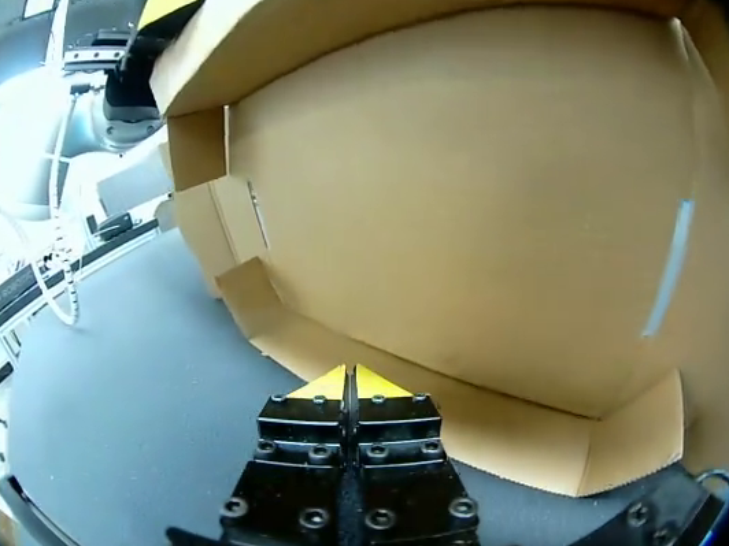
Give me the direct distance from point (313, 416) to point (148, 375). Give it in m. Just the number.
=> 0.137
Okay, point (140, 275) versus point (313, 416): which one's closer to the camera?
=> point (313, 416)
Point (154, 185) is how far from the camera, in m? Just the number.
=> 2.249
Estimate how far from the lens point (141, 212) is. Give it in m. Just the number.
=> 1.702
